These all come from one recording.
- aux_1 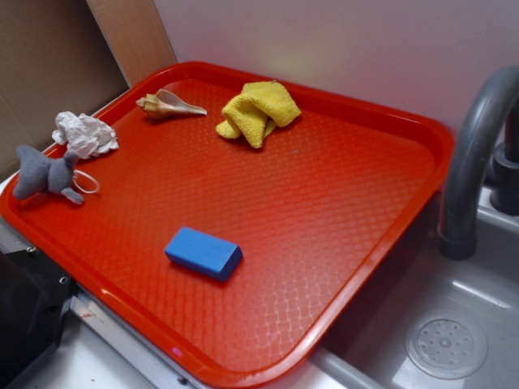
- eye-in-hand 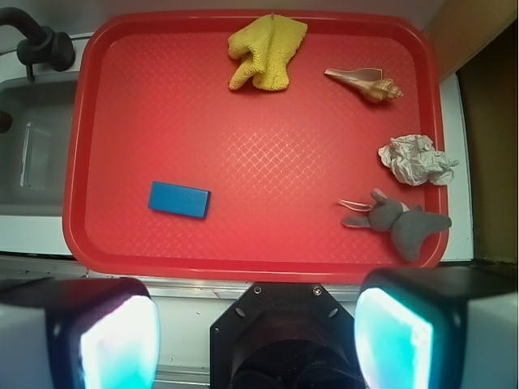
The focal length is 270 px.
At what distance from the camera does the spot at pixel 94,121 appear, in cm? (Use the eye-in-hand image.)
32.5 centimeters.
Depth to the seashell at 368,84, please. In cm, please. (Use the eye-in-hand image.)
30.7 centimeters.
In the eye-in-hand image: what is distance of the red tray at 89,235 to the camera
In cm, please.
31.0 centimeters.
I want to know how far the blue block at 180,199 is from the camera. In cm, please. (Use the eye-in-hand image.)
30.2 centimeters.
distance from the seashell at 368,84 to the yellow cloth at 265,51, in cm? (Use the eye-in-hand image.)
12.6 centimeters.
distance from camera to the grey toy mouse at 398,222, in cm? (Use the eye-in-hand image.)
27.2 centimeters.
